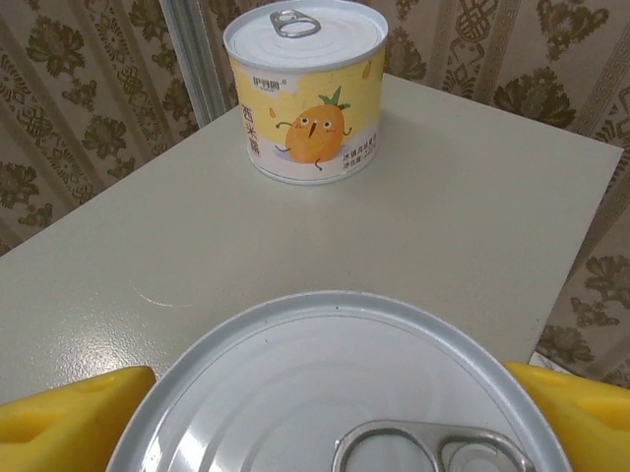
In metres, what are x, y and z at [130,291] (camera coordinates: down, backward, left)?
(0.024, -0.162, 0.079)

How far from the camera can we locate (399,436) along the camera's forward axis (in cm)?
7.3

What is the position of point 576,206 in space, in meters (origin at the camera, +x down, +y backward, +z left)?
(-0.014, -0.179, -0.122)

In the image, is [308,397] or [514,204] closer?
[308,397]

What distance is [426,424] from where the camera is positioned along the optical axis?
0.073 metres

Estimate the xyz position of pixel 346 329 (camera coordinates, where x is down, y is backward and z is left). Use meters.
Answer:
(0.022, -0.090, -0.007)

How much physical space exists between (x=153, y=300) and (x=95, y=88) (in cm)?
51.4

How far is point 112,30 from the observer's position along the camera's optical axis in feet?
1.713

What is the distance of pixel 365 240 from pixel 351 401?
100 mm

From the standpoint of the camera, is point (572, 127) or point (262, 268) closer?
point (262, 268)

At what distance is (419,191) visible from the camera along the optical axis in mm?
192

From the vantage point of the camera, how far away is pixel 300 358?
0.086 m

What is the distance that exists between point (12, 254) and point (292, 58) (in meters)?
0.158

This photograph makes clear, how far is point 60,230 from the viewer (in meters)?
0.186

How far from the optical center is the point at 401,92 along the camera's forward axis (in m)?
0.252

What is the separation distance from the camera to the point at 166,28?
57.6cm

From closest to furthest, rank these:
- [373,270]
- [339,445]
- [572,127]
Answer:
[339,445] → [373,270] → [572,127]

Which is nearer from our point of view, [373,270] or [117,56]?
[373,270]

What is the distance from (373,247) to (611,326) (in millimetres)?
392

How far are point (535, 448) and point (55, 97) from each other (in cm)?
63.1

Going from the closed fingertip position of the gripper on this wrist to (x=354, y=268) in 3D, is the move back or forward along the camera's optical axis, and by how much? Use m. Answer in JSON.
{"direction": "forward", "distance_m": 0.070}

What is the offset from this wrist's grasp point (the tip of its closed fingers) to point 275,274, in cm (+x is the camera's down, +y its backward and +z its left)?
(-1.9, -7.0, 1.9)

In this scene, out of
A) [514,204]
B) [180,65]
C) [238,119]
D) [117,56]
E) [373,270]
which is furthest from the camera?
[180,65]

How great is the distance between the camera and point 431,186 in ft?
0.636

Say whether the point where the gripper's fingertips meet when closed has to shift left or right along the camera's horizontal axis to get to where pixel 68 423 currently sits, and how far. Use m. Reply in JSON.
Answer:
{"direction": "left", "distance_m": 0.044}

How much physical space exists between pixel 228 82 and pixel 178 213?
1.662 feet

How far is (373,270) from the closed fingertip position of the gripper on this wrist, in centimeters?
7.5
